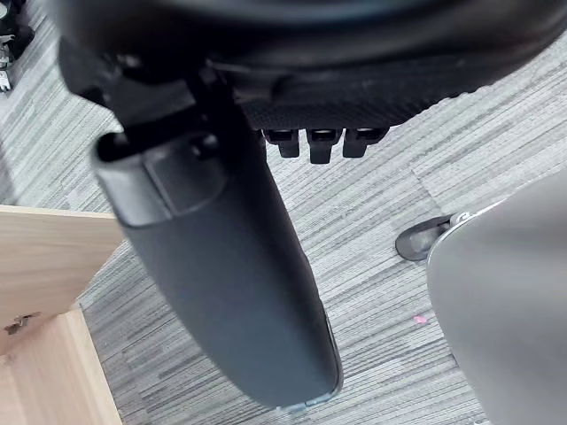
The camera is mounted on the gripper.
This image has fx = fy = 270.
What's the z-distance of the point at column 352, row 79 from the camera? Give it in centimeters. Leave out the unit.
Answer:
5.2
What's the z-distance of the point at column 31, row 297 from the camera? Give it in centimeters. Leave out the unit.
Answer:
71.8
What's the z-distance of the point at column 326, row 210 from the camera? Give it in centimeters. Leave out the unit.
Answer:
62.7
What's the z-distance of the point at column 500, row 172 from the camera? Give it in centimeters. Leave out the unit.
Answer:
51.7
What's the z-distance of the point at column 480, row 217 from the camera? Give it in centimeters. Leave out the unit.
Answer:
19.0
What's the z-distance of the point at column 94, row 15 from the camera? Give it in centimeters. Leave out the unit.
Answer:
4.1
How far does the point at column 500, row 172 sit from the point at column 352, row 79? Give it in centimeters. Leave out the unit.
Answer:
61.2
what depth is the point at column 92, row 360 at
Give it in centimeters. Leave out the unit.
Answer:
85.0
